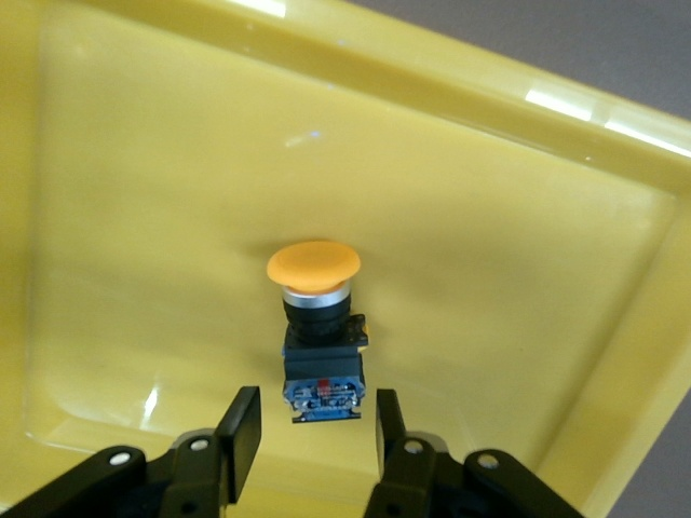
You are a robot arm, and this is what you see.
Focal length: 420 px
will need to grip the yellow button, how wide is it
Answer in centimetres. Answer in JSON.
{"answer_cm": 3.8}

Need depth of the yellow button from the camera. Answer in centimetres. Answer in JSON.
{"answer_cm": 16.9}

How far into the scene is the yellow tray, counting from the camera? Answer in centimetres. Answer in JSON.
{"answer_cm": 17.5}

